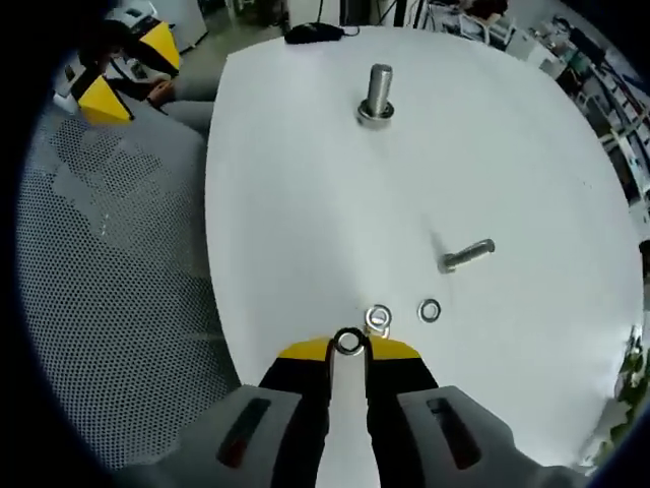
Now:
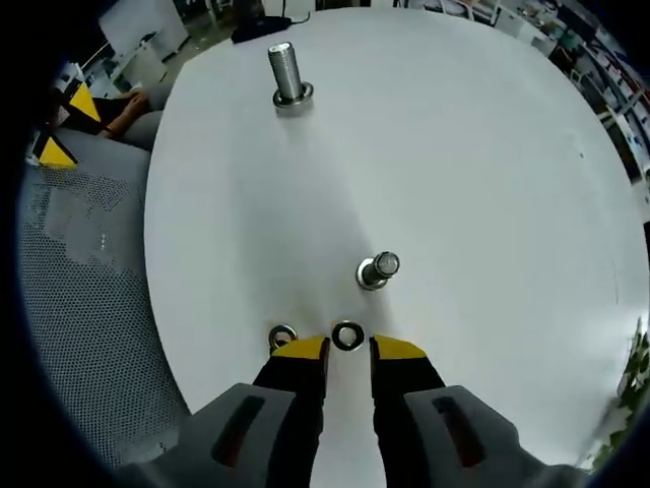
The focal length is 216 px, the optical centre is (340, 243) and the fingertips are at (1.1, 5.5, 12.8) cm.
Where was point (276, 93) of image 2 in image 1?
[362, 105]
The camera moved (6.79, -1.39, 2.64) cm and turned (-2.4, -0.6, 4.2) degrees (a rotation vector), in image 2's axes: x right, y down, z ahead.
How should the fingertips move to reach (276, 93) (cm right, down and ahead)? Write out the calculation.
In image 1: (362, 105)
Lens distortion: too large to triangulate
Estimated depth ≈ 15.1 cm
Right of the camera ≈ -5.6 cm
Down from the camera ≈ -13.3 cm
From the fingertips = (right, down, depth) − fingertips = (-5.6, -13.3, 15.1) − (1.1, 5.5, 12.8) = (-6.7, -18.8, 2.3) cm
Between the fingers? no
